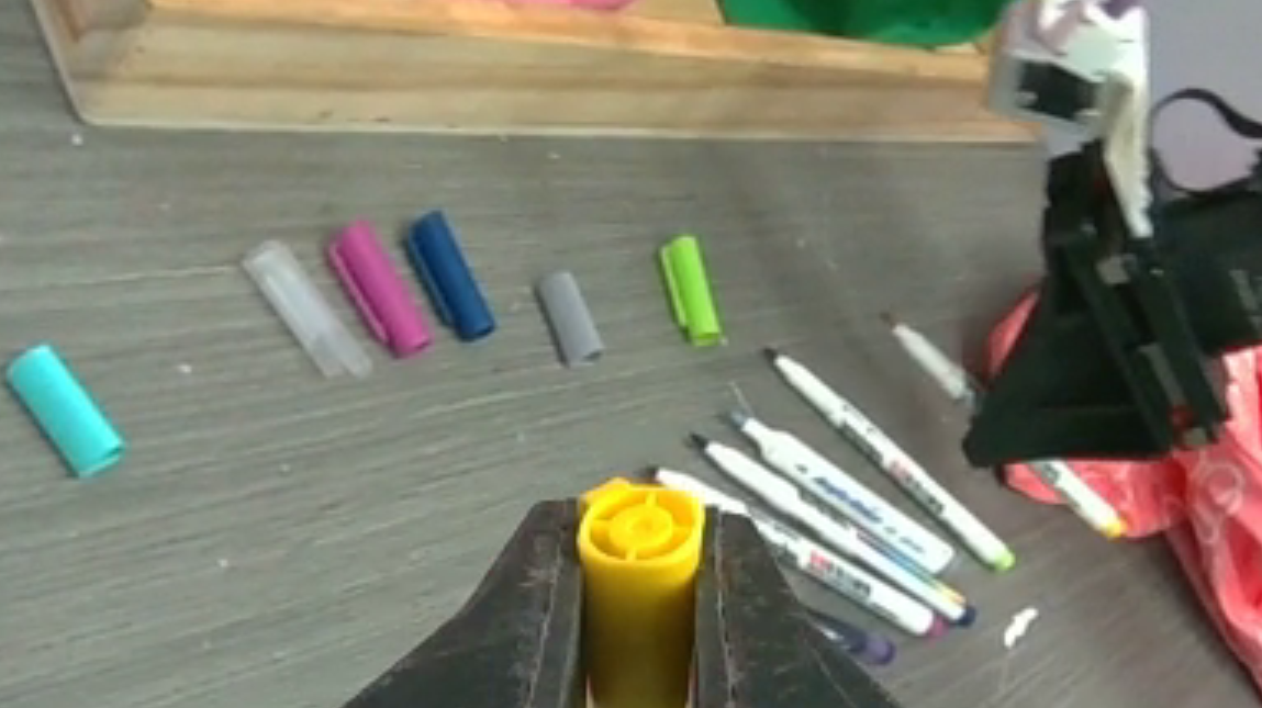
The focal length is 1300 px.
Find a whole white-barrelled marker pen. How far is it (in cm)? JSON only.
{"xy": [838, 416], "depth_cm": 49.1}
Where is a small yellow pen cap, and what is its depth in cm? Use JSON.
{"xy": [640, 531], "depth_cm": 12.3}
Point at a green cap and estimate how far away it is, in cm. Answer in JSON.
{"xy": [687, 278], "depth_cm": 46.8}
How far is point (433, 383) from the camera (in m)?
0.379
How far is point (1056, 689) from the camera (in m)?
0.507
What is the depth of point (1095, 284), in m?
0.420
